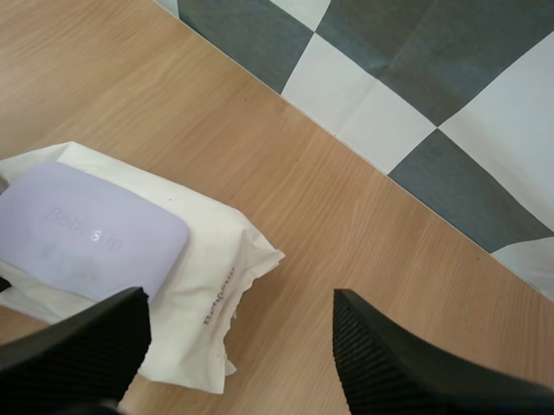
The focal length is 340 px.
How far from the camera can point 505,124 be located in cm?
28.4

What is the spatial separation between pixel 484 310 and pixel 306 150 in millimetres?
263

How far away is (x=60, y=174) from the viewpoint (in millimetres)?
208

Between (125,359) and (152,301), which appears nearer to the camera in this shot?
(125,359)

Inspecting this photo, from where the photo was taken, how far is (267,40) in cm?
35.7

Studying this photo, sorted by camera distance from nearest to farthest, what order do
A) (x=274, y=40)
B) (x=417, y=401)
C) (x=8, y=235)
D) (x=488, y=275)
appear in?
(x=417, y=401) → (x=8, y=235) → (x=274, y=40) → (x=488, y=275)

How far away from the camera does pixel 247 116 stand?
0.366 metres

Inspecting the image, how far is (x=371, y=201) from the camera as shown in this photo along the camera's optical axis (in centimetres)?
37.4

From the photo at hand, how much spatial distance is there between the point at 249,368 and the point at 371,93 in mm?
286

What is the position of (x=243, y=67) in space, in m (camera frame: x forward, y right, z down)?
(0.390, -0.041, -0.168)

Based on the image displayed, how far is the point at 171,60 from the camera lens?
1.190 ft

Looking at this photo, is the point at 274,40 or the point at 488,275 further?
the point at 488,275

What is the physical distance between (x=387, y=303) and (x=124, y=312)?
11.28 inches

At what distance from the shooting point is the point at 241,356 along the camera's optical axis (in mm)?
273

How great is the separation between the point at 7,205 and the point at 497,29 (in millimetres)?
341

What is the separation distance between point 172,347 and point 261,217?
153mm

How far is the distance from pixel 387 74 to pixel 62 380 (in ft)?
1.108

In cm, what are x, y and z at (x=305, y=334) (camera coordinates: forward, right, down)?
(29.6, 2.3, 10.9)

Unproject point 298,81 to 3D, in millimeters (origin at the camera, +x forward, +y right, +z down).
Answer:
(372, 21, -144)

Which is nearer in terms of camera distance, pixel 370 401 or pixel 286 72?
pixel 370 401

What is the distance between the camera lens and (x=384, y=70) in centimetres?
32.1

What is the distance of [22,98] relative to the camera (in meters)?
0.296

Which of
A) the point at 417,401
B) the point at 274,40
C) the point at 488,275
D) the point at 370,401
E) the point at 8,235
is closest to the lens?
the point at 417,401
